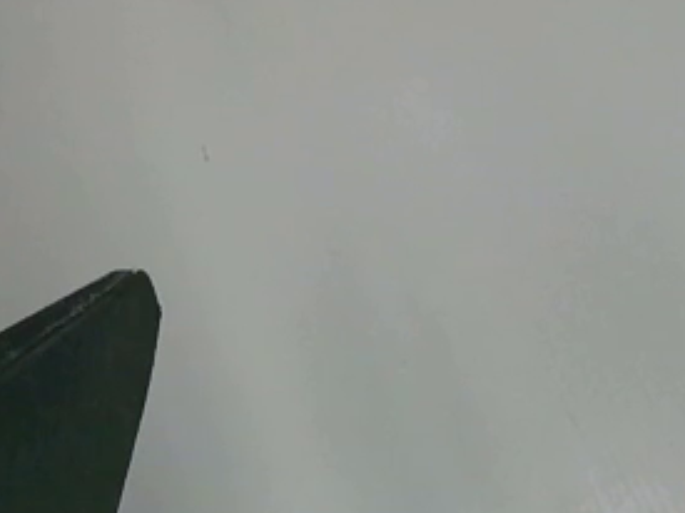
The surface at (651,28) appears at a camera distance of 447 mm.
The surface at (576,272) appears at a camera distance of 395 mm.
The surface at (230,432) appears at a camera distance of 358 mm.
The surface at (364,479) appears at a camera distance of 356 mm.
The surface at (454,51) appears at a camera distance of 430 mm.
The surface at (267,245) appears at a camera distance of 386 mm.
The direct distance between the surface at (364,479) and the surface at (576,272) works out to 120 mm.
